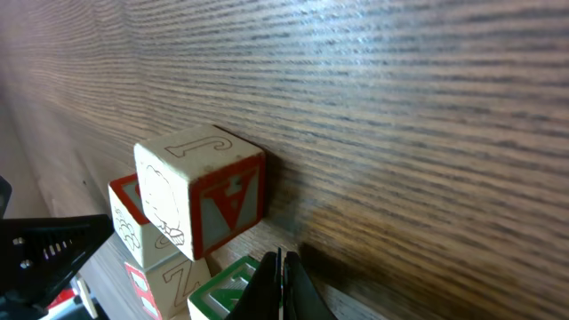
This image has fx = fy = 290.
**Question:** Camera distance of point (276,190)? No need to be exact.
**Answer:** Estimated at 10 cm.

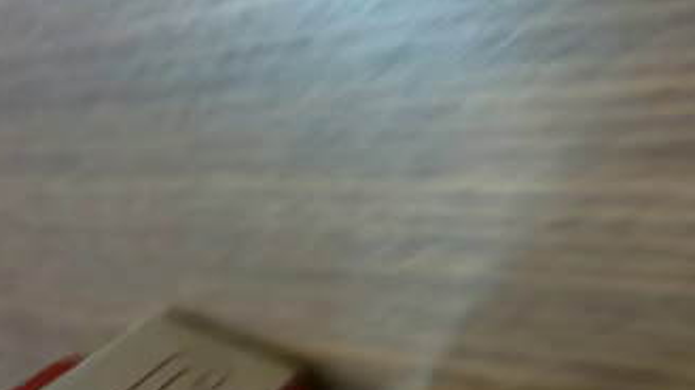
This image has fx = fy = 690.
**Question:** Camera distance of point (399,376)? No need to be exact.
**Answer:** Estimated at 10 cm.

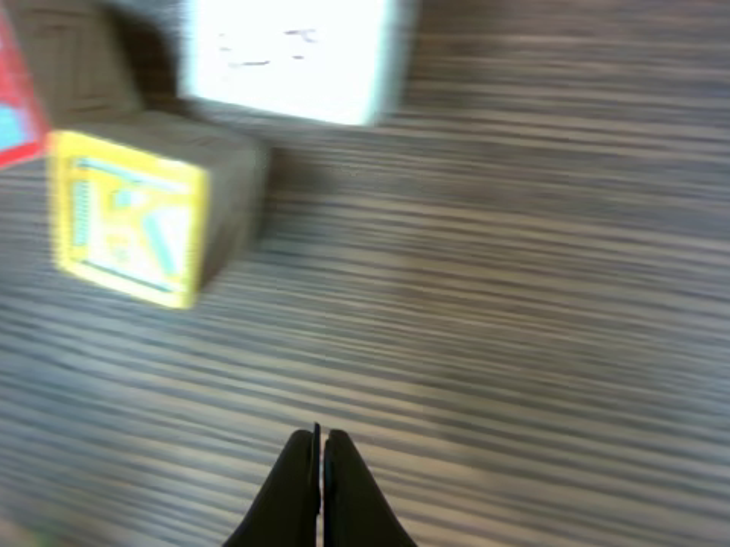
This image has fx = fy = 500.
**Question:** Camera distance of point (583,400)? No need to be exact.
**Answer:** Estimated at 12 cm.

